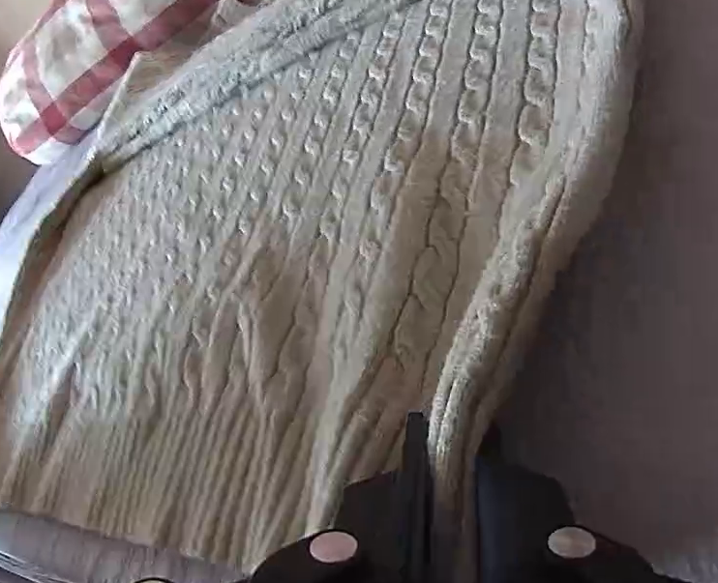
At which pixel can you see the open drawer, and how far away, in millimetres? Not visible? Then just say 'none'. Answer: none
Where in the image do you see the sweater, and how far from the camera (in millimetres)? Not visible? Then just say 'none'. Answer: (297, 251), 222mm
